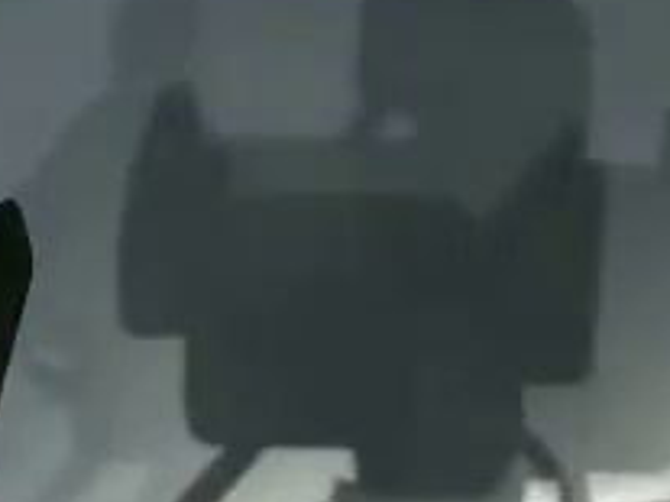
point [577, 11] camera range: 20 cm.
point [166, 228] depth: 20 cm.
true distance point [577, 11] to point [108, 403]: 11 cm.
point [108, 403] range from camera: 20 cm.
